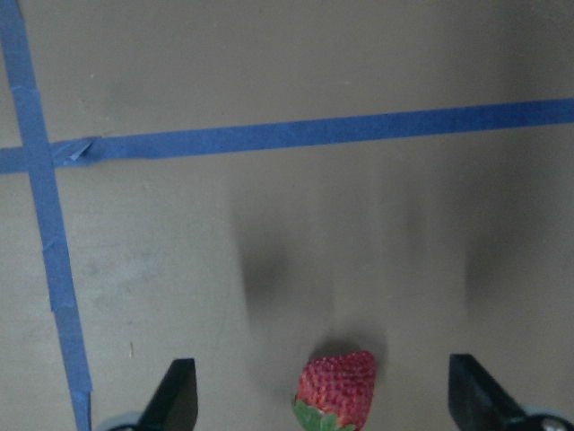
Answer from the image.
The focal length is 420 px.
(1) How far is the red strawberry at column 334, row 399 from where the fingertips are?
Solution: 1.3 cm
